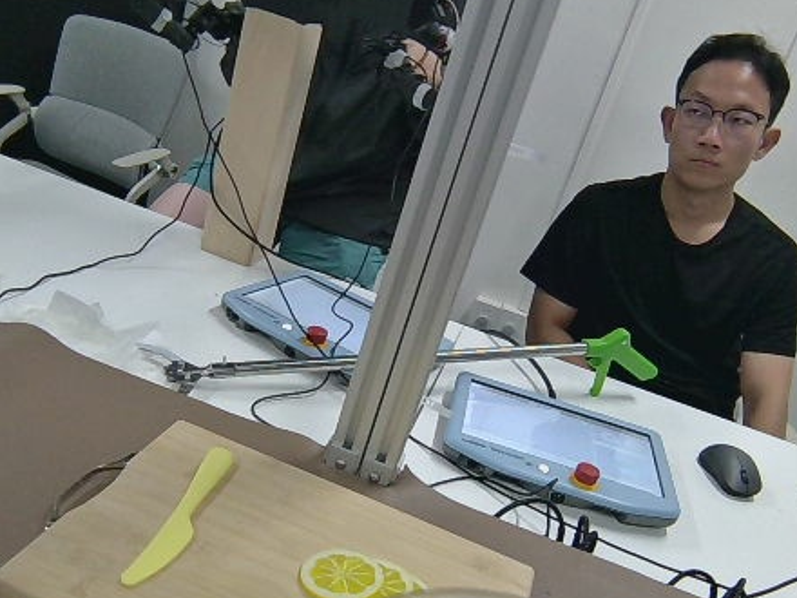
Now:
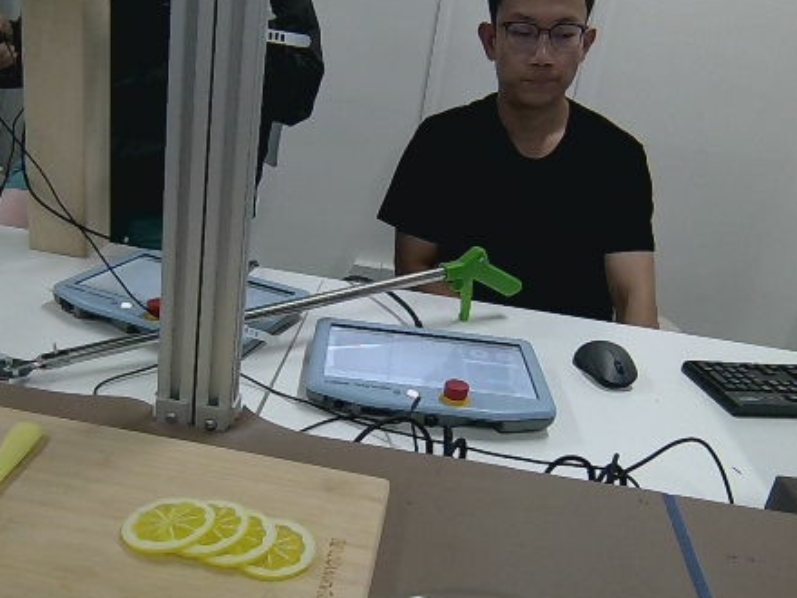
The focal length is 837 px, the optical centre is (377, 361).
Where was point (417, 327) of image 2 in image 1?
[551, 396]
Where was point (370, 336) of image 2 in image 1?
[507, 399]
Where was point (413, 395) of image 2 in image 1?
[544, 470]
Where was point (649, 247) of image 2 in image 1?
[790, 353]
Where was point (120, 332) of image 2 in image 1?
[278, 351]
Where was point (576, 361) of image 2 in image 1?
[701, 460]
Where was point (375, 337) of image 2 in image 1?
[512, 401]
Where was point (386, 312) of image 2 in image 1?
[521, 374]
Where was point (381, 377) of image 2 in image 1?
[515, 445]
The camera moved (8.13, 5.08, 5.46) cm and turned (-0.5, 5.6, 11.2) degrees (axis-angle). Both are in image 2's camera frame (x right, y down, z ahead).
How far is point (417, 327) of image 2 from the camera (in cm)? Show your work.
Match in image 1: (551, 396)
Lens distortion: small
With the camera's turn undone = (551, 396) rotated by (0.5, -5.6, -11.2) degrees = (470, 362)
Parallax in x = 470 − 417 = 53 px
Pixels from centre = 470 − 377 = 93 px
Depth = (focal length × move right − pixels from centre × move ahead) / parallax = (837 × 8.13 − 93 × 5.46) / 53 = (6804.81 − 507.78) / 53 = 6297.03 / 53 = 118.8 cm
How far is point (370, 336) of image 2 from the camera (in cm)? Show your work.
Match in image 1: (507, 399)
Lens distortion: small
With the camera's turn undone = (507, 399) rotated by (0.5, -5.6, -11.2) degrees = (429, 374)
Parallax in x = 429 − 370 = 59 px
Pixels from centre = 429 − 377 = 52 px
Depth = (focal length × move right − pixels from centre × move ahead) / parallax = (837 × 8.13 − 52 × 5.46) / 59 = (6804.81 − 283.92) / 59 = 6520.89 / 59 = 110.5 cm
